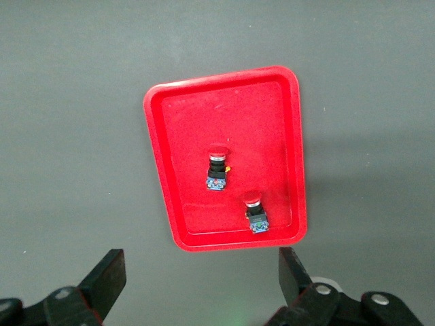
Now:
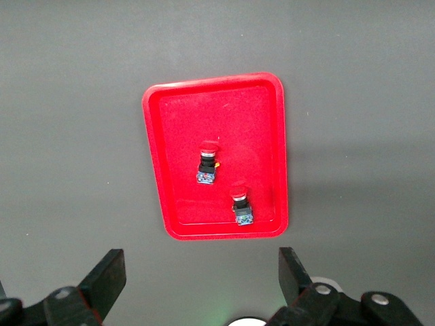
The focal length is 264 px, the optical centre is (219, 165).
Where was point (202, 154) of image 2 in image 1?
[211, 158]
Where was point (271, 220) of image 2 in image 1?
[288, 225]
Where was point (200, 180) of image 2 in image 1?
[210, 187]
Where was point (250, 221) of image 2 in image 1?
[265, 228]
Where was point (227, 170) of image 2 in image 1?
[238, 174]
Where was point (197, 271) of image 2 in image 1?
[209, 283]
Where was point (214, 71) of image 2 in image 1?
[221, 67]
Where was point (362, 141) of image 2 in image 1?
[384, 136]
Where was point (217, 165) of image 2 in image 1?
[227, 169]
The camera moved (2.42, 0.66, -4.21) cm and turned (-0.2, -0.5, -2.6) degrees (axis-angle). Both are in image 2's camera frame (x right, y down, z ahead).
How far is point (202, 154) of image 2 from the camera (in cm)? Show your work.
Match in image 1: (211, 158)
Lens distortion: small
With the camera's turn undone = (211, 158) rotated by (0.2, 0.5, 2.6) degrees = (214, 157)
Shift in x = 214 - 202 = 12 px
Pixels from centre = 214 - 219 = -5 px
Depth = (focal length · move right - pixels from centre · move ahead) / shift = (264 · 2.42 - (-5) · (-4.21)) / 12 = (638.88 - 21.05) / 12 = 617.83 / 12 = 51.5 cm
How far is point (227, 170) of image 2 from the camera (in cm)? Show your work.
Match in image 1: (238, 174)
Lens distortion: small
With the camera's turn undone = (238, 174) rotated by (0.2, 0.5, 2.6) degrees = (240, 174)
Shift in x = 240 - 227 = 13 px
Pixels from centre = 240 - 219 = 21 px
Depth = (focal length · move right - pixels from centre · move ahead) / shift = (264 · 2.42 - 21 · (-4.21)) / 13 = (638.88 - (-88.41)) / 13 = 727.29 / 13 = 55.9 cm
